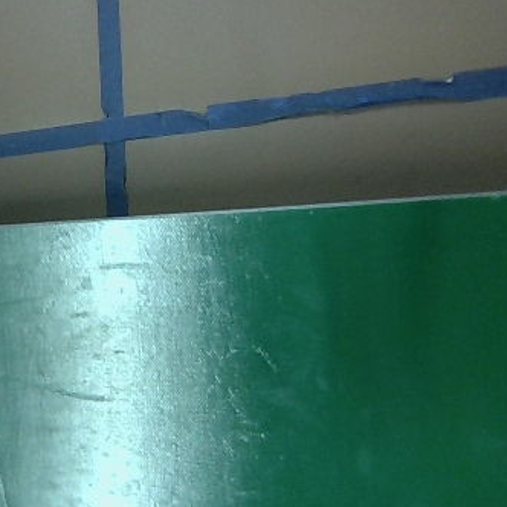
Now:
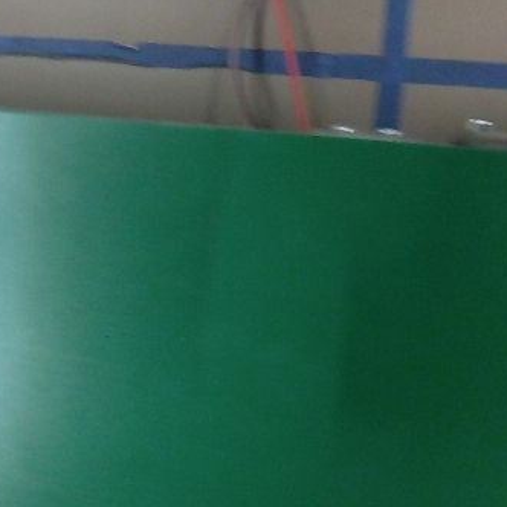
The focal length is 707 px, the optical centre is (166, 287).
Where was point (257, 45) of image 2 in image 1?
out of view
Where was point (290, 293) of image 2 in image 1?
out of view
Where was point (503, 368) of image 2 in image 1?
out of view
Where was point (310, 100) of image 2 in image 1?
out of view
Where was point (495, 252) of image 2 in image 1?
out of view
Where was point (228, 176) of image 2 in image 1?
out of view
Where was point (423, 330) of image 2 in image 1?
out of view
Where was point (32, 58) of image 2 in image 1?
[316, 118]
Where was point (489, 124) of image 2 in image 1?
out of view
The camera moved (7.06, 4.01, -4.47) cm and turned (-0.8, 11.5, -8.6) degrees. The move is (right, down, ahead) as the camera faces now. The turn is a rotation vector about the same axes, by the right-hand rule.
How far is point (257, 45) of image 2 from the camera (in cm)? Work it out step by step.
Match in image 1: out of view, so can't triangulate
Depth ~ 29.2 cm
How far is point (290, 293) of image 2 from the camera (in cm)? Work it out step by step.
Match in image 1: out of view, so can't triangulate
Depth ~ 22.6 cm
